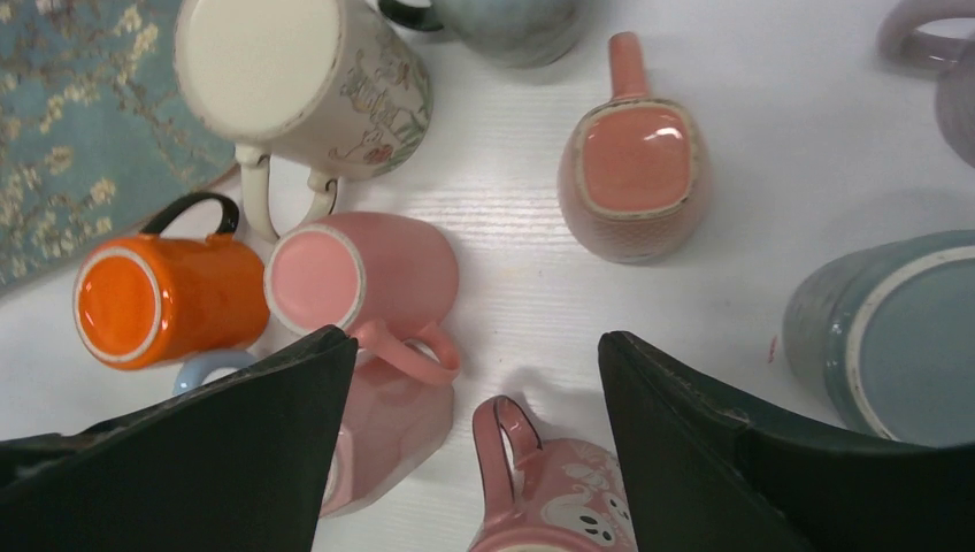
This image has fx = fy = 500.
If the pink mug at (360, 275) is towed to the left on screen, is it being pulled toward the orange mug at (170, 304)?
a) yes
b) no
a
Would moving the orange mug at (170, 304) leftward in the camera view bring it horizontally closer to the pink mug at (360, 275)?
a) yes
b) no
b
